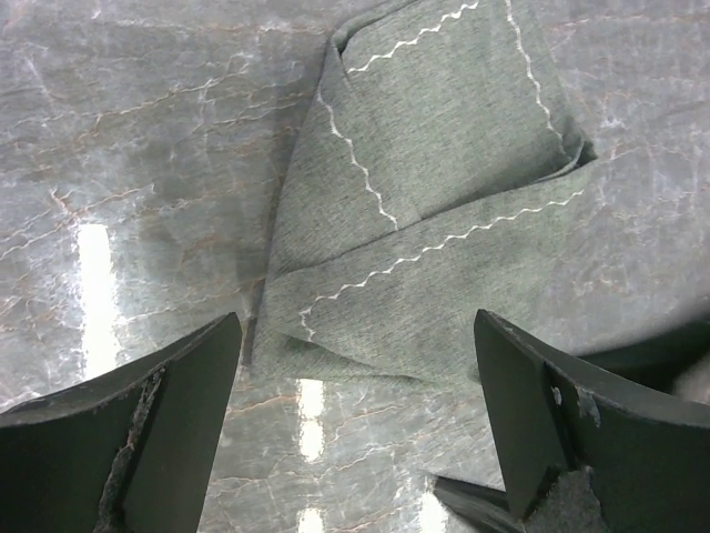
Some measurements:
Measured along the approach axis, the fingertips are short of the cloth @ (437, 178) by 17.9 centimetres.
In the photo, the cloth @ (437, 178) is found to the right of the gripper.
